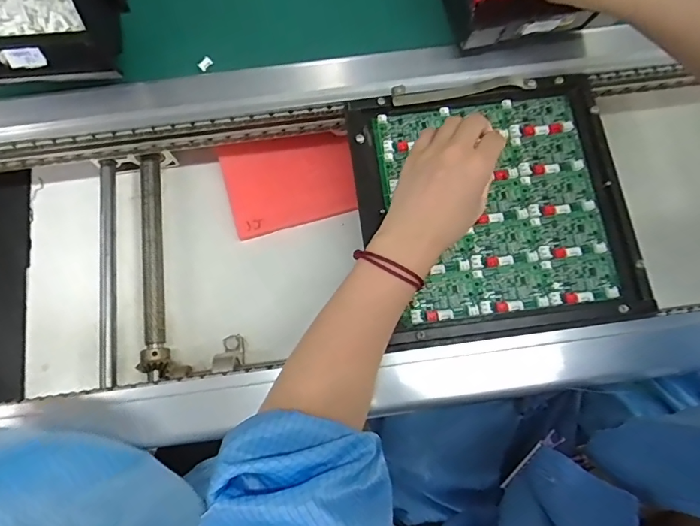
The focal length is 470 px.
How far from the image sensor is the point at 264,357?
482 millimetres

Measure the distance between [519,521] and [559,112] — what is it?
0.316 metres

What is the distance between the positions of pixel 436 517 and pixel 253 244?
1.134 ft

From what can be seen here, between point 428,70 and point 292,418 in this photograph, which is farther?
point 428,70

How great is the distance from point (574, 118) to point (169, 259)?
0.417 m

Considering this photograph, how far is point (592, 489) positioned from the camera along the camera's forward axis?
26.4 centimetres

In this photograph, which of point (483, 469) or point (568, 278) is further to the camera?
point (483, 469)

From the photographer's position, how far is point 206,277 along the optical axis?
49.8 centimetres

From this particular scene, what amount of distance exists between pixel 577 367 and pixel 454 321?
4.14 inches

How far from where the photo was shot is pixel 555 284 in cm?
38.6

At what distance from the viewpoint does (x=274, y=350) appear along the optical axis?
481 mm

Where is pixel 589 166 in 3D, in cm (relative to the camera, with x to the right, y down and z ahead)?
(19.7, -7.9, 38.6)

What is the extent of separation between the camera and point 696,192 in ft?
1.411

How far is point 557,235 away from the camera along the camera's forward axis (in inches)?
15.53

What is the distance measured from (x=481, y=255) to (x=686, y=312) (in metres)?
0.161

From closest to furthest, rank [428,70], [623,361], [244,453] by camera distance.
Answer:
[244,453]
[623,361]
[428,70]

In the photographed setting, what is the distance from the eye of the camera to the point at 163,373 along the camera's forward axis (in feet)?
1.460

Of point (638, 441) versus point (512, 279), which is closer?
point (638, 441)

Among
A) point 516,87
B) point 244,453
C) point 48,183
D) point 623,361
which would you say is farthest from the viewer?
point 48,183

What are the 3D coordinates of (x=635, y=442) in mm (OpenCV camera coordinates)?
(173, 109, 286)

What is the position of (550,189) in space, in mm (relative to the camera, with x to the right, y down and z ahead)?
(172, -63, 402)

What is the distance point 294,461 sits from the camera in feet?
0.897

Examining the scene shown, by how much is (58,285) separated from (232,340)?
201mm
